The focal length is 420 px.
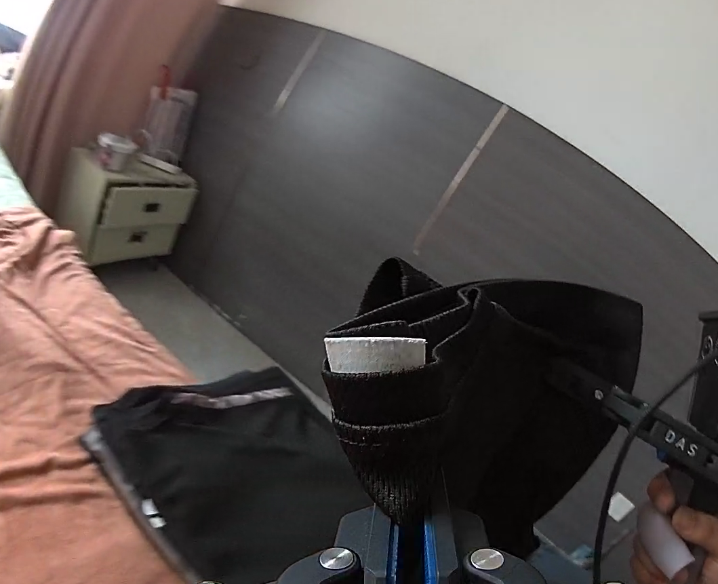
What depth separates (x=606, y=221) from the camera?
1014 millimetres

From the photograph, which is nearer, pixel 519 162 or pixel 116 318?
pixel 116 318

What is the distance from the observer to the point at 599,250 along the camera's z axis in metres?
1.03

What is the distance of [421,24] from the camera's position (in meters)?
1.13

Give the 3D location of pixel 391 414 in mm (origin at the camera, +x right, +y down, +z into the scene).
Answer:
(7, 27, 88)

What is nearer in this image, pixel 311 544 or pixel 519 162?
pixel 311 544

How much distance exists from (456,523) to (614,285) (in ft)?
3.84

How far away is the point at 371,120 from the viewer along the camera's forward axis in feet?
4.01

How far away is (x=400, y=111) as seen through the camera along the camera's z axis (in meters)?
1.19

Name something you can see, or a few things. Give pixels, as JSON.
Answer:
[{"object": "black garment", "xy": [492, 399]}]

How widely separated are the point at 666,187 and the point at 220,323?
5.138 feet

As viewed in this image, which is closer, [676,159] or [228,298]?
[676,159]

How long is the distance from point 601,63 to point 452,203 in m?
0.65

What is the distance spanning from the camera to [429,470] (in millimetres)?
90

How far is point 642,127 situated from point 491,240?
1.927 ft

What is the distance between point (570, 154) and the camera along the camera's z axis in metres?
1.03

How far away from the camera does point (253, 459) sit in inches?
17.05

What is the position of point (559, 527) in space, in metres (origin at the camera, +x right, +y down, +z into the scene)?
(0.696, 0.808, 1.169)
